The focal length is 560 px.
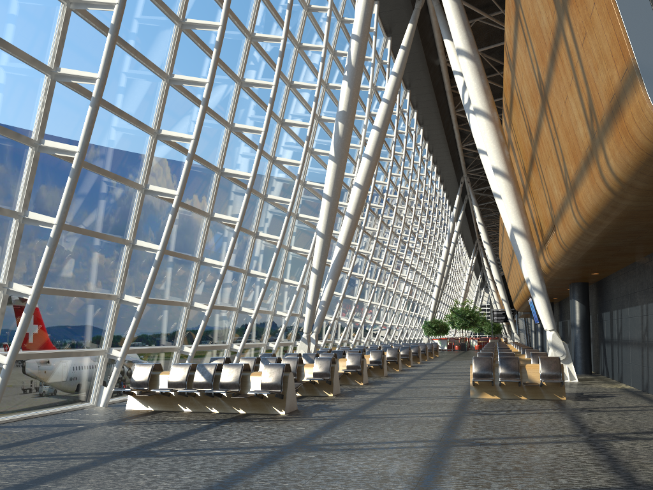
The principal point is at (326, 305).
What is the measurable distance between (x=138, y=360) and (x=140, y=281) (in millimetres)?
1831

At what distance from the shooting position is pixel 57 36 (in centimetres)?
854

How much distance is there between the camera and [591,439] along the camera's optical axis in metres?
7.18

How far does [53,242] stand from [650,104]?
7.79 meters

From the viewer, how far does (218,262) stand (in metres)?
13.6

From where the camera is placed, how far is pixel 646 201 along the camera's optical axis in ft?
23.9

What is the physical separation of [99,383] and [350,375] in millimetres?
6895

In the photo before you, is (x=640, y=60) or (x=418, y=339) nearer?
(x=640, y=60)

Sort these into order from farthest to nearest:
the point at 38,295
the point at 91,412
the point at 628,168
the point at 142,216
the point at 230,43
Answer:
the point at 230,43, the point at 142,216, the point at 91,412, the point at 38,295, the point at 628,168

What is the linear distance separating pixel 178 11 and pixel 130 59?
1769 mm

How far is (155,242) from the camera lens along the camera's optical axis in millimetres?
12030

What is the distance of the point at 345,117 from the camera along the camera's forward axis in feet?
53.7

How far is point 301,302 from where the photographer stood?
21541 mm

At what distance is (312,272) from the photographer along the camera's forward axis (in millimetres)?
17542

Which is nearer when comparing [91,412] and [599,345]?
[91,412]

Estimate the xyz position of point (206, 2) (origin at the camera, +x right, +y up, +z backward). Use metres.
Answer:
(-2.52, 6.39, -11.85)

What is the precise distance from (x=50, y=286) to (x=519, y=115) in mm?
10417

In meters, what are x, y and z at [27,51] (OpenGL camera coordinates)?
(-4.33, 3.69, -8.14)

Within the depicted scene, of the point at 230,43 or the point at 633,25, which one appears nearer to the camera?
the point at 633,25

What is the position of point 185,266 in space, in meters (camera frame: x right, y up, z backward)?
(-3.35, 0.94, -13.34)

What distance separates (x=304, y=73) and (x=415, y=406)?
11322 millimetres

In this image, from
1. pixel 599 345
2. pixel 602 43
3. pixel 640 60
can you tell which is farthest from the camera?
pixel 599 345

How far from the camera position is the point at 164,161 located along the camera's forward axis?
11694mm
